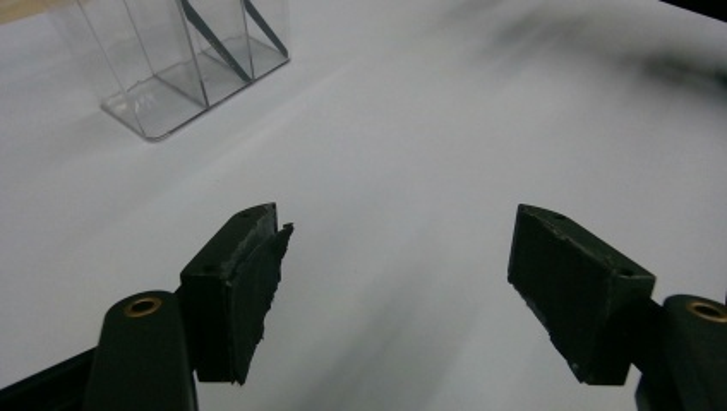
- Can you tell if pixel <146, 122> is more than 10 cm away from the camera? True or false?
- True.
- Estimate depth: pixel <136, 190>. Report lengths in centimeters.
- 21 cm.
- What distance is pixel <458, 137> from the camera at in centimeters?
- 26 cm.
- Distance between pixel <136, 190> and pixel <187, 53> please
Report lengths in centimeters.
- 8 cm.
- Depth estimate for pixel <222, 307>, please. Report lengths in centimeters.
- 7 cm.
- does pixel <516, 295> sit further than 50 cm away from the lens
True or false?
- False.
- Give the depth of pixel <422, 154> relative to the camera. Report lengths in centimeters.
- 24 cm.
